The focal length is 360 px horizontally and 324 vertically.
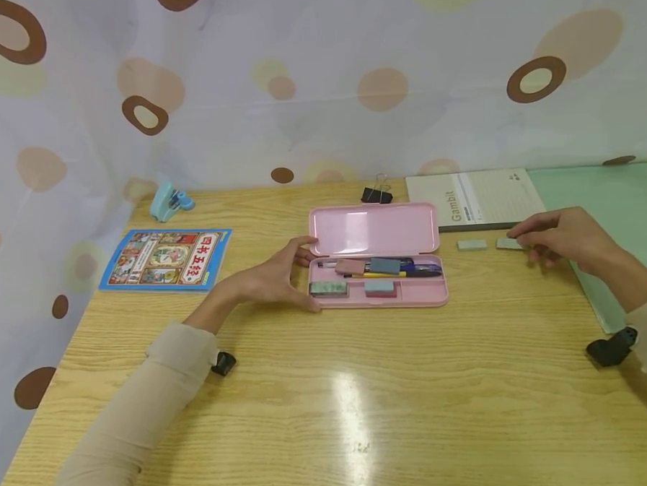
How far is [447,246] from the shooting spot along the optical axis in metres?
0.566

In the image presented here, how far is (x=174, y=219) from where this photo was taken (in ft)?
2.232

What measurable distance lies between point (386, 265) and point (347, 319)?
4.26 inches

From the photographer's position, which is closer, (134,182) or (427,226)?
(427,226)

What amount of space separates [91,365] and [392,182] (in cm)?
59.3

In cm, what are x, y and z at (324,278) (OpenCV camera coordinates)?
(0.1, 6.0, 54.9)

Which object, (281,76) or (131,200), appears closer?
(281,76)

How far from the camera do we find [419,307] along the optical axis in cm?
50.9

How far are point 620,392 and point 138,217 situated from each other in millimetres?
799

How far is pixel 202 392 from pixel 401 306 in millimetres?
303

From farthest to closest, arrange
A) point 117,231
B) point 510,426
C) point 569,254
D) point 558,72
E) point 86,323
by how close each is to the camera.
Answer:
point 117,231 > point 86,323 > point 558,72 > point 569,254 > point 510,426

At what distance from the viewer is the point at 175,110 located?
56.4 cm

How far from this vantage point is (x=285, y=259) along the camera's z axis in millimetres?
516

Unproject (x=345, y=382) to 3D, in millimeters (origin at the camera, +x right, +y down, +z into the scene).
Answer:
(28, 198, 457)

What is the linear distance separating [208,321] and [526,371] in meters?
0.393

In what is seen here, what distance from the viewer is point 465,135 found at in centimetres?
60.2

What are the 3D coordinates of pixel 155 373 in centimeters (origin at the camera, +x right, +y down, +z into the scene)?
(-18.4, 15.8, 38.4)

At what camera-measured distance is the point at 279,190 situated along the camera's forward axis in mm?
699

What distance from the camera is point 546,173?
2.116ft

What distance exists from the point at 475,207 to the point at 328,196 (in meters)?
0.257

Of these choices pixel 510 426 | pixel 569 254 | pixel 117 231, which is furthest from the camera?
pixel 117 231

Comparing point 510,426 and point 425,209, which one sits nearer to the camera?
point 510,426

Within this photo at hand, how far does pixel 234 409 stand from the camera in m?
0.457
